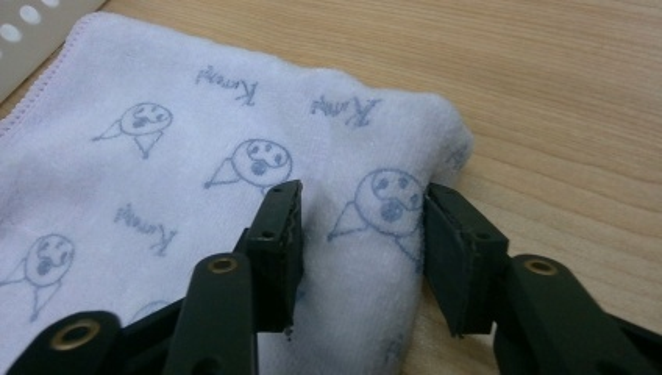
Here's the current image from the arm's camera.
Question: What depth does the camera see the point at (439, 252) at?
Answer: The camera's distance to the point at (439, 252) comes out to 7.7 cm.

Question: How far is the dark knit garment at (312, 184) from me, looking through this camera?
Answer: No dark knit garment in view, so I can't say.

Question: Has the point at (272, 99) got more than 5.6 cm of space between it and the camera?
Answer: yes

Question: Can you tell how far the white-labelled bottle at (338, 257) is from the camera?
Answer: I can't spot any white-labelled bottle.

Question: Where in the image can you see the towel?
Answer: (156, 180)

